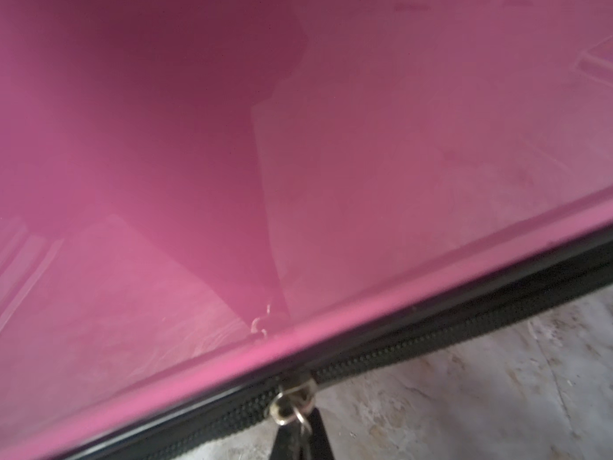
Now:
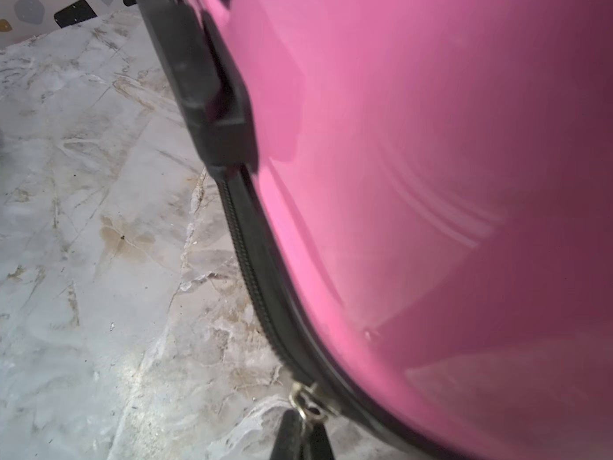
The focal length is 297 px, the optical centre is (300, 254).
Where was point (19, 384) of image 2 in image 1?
out of view
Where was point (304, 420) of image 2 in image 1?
on the gripper
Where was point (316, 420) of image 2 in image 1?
on the gripper
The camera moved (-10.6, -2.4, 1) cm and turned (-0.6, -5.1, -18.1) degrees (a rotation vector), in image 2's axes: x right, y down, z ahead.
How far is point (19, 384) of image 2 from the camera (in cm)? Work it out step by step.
Same point in image 1: out of view, so can't triangulate
Estimated depth ≈ 19.9 cm
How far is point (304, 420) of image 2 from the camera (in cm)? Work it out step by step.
Same point in image 1: it moves with the camera, so can't triangulate
Estimated depth ≈ 8.5 cm
